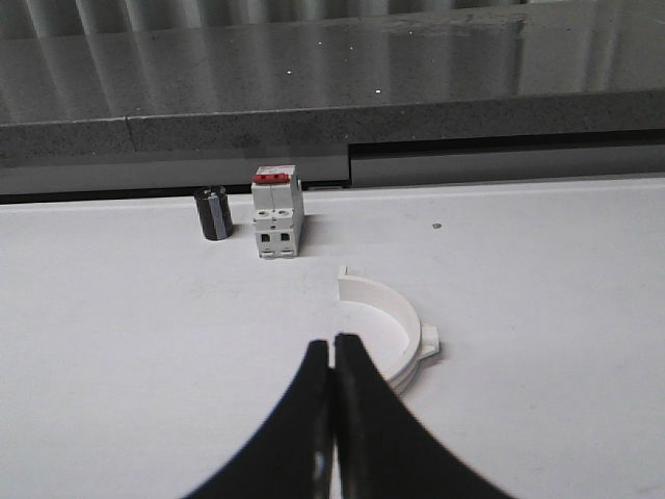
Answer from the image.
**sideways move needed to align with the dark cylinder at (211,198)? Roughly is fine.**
Left by 5 inches.

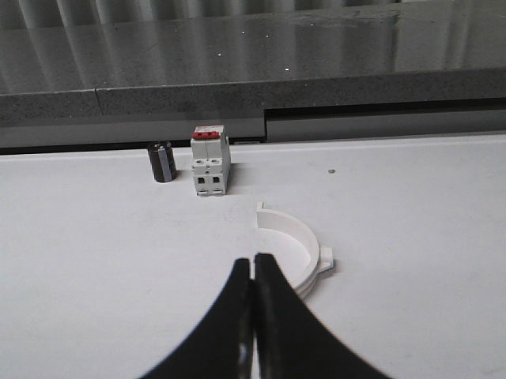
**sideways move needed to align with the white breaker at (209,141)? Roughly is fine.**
Left by 2 inches.

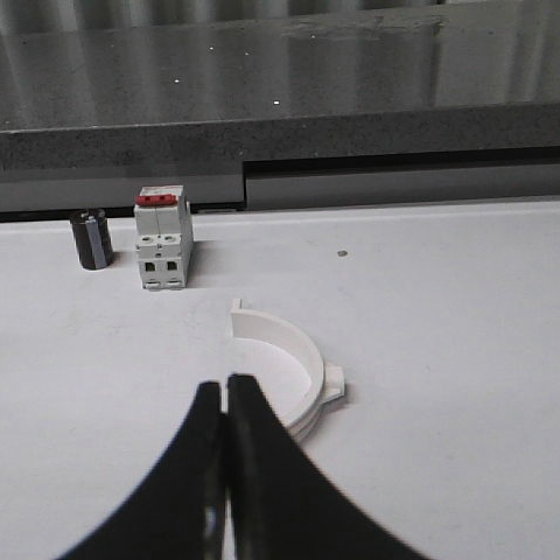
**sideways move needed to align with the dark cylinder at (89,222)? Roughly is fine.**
Left by 5 inches.

